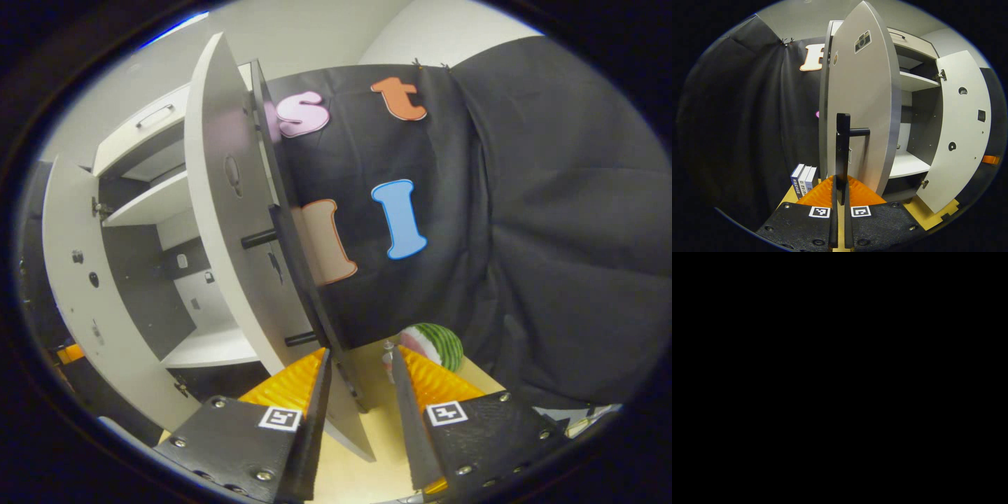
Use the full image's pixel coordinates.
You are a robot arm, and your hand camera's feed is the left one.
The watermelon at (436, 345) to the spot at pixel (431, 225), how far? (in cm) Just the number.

34

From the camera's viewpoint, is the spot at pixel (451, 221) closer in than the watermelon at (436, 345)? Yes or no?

No.

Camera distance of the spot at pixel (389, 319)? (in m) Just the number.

0.59

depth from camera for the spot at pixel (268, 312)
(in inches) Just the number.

5

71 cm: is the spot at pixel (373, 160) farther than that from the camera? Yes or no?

No.

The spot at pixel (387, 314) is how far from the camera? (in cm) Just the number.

59

